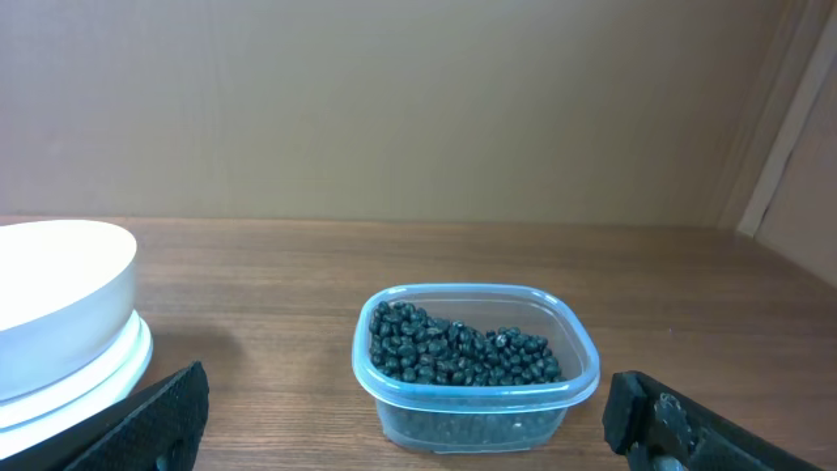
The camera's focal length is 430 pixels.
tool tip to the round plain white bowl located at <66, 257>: 15.5 inches
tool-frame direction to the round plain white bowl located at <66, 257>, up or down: down
